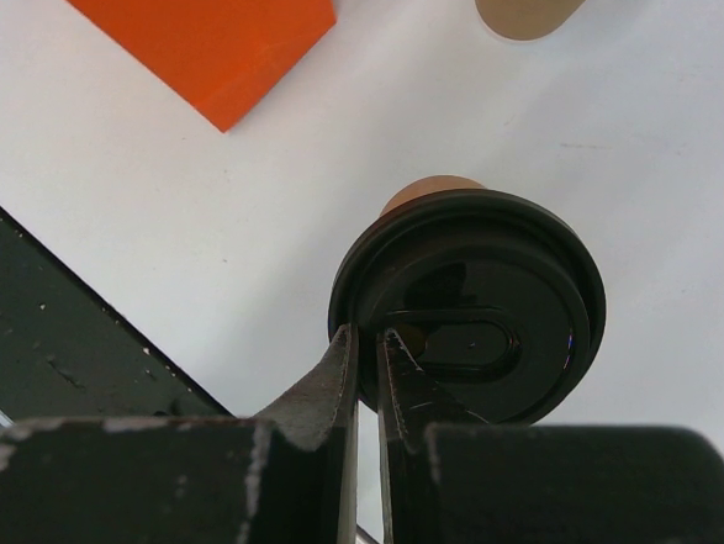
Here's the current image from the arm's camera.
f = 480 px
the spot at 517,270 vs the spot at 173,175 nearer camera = The spot at 517,270.
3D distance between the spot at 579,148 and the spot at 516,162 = 42 millimetres.
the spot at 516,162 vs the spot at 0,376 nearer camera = The spot at 516,162.
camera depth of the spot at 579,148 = 321 millimetres.
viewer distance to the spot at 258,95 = 330 millimetres.
